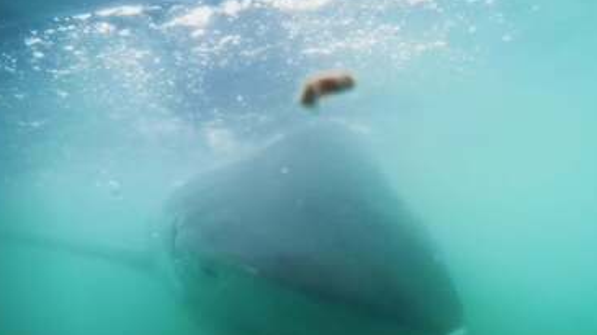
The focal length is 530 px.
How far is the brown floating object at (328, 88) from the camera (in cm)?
339.3
